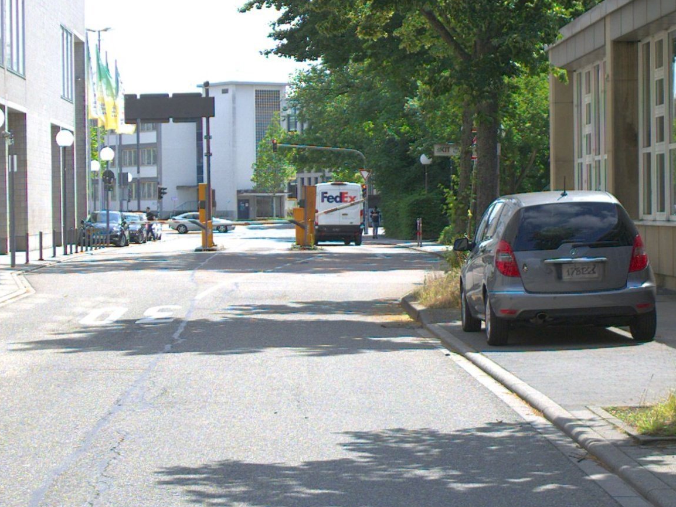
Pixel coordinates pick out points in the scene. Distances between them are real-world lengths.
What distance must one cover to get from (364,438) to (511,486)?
7.49 ft

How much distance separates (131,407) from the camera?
1513 cm

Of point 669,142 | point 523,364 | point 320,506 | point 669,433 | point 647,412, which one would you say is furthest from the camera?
point 669,142

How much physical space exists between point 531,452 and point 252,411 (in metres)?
2.98

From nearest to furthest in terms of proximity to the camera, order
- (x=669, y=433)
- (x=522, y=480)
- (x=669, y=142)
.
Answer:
(x=522, y=480), (x=669, y=433), (x=669, y=142)

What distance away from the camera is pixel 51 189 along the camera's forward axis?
70931mm

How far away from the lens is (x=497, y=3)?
85.6ft

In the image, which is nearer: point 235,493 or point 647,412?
point 235,493

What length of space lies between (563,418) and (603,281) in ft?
21.5

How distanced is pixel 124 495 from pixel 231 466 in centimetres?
137

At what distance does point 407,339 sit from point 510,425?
9315mm

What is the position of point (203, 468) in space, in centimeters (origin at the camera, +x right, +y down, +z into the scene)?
(-77, 123, 1157)

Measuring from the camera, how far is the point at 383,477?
11388mm

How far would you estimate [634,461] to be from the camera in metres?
11.7

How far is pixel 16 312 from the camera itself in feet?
97.9

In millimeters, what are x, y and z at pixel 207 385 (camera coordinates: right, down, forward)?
(-1085, 1096, 16770)

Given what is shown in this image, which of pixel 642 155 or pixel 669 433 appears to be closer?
pixel 669 433

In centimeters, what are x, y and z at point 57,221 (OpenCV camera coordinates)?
(-1015, -114, 7231)

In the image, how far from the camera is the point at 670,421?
43.3 feet

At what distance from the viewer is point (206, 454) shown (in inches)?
481

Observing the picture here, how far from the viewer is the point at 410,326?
1015 inches

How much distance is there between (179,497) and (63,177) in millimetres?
64613
